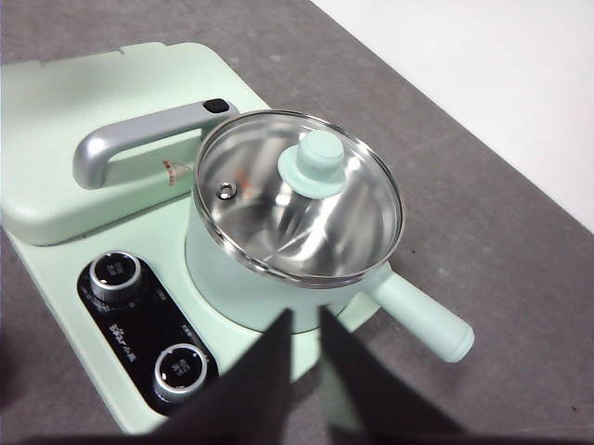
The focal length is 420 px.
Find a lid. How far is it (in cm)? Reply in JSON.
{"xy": [290, 222], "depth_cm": 34.5}
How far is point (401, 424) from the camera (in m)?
0.068
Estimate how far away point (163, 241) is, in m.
0.344
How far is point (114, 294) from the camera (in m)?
0.290
